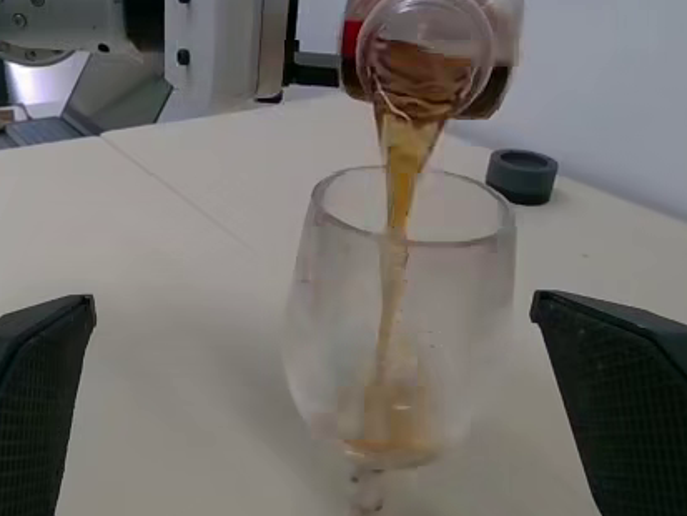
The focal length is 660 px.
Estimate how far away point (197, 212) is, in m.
0.612
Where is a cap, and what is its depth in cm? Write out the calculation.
Position in the image: (518, 173)
Edges: (487, 168), (552, 184)
Size in the image = sqrt((552 - 487)**2 + (184 - 168)**2) = 67 px
Physical size ~ 6.4 cm
Distance = focal length * physical size / size in the image = 660 * 6.4 / 67 = 63.0 cm
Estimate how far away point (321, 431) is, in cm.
22.6
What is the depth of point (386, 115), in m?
0.208
